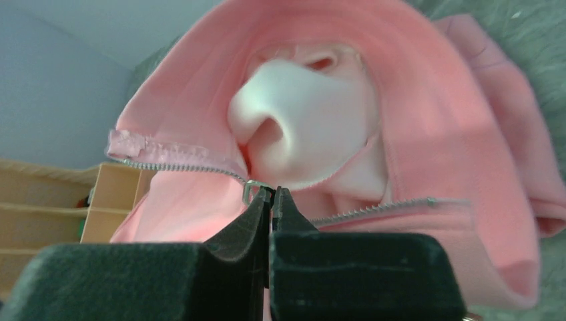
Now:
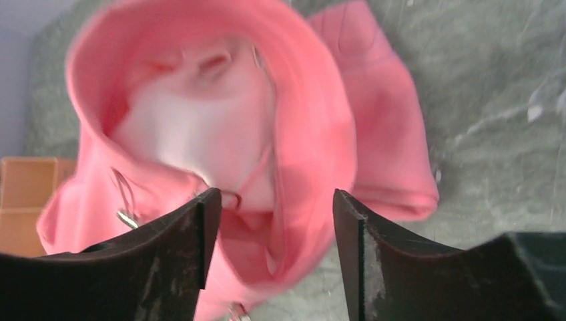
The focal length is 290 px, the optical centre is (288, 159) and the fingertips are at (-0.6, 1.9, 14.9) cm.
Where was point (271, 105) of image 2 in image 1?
[374, 105]
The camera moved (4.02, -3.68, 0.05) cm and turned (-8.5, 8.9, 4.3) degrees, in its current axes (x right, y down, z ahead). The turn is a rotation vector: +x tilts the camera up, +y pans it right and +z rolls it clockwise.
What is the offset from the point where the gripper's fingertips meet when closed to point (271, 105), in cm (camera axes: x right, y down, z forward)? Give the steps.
Same point in image 1: (374, 105)
Lens distortion: small
With the camera's turn undone = (374, 105) rotated by (8.5, -8.9, -4.3) degrees = (323, 57)
Shift in x = 323 - 271 = 52 px
Pixels from centre = 323 - 288 = 35 px
Depth = (focal length * move right - pixels from centre * move ahead) / shift = (290 * 4.02 - 35 * 0.05) / 52 = (1165.8 - 1.75) / 52 = 1164.05 / 52 = 22.4 cm
Right of the camera = (x - centre x) * depth / focal length = (271 - 288) * 22.4 / 290 = -1.3 cm
Down from the camera = (y - centre y) * depth / focal length = (105 - 159) * 22.4 / 290 = -4.2 cm
From the fingertips = (right, down, depth) - fingertips = (-1.3, -4.2, 22.4) - (-0.6, 1.9, 14.9) = (-0.7, -6.1, 7.5) cm
Is that point where the fingertips would close? no
